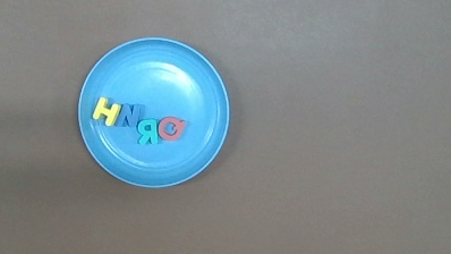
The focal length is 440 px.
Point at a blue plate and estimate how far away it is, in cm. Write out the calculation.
Pixel: (154, 99)
Edge pixels: (78, 112), (228, 112)
Apparent span = 228 - 78 = 150 px
True span ≈ 19.7 cm
Depth = focal length · true span / apparent span = 440 · 19.7 / 150 = 57.8 cm
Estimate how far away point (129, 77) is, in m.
0.589
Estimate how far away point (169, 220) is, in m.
0.615
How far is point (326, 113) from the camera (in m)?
0.599
